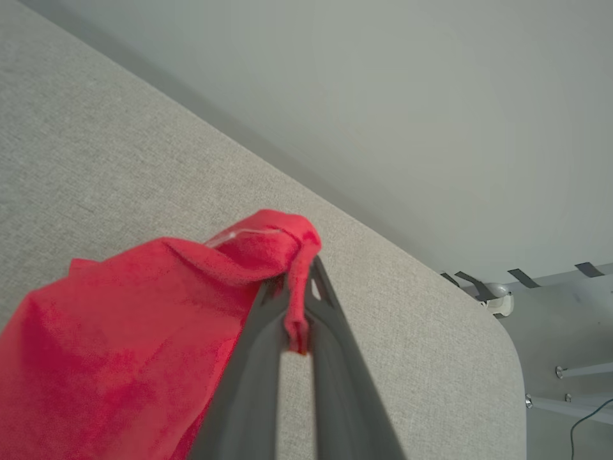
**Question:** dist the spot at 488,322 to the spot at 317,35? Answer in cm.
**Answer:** Somewhere around 38.0 cm.

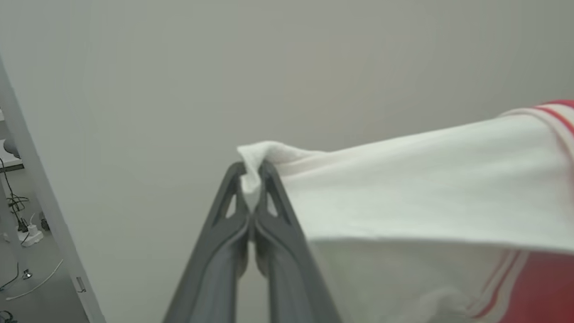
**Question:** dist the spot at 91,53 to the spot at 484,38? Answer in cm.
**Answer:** Somewhere around 60.7 cm.

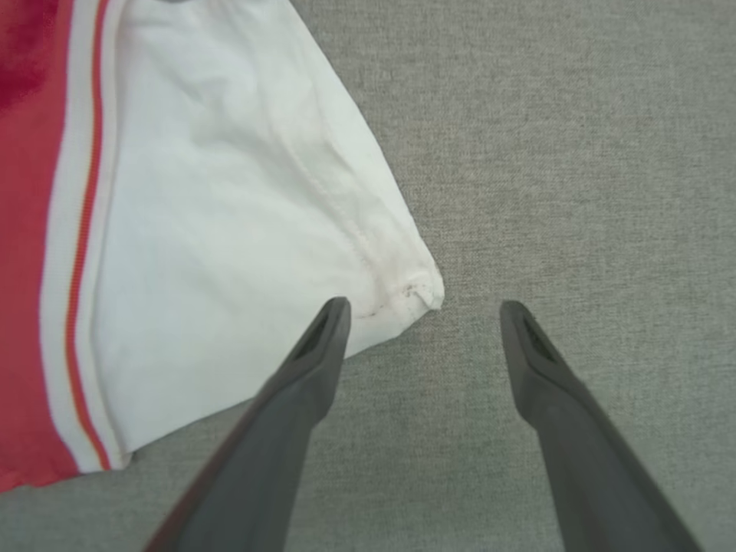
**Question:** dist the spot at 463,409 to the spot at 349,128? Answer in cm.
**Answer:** Somewhere around 10.7 cm.

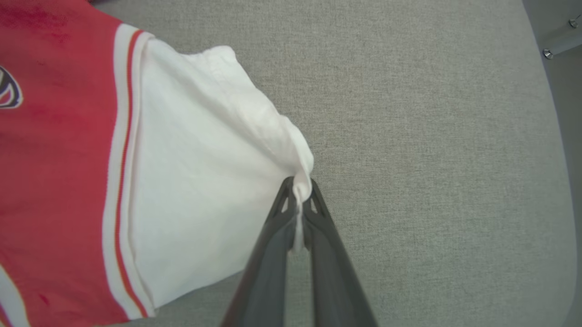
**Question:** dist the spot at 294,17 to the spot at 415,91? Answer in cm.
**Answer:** Somewhere around 10.9 cm.

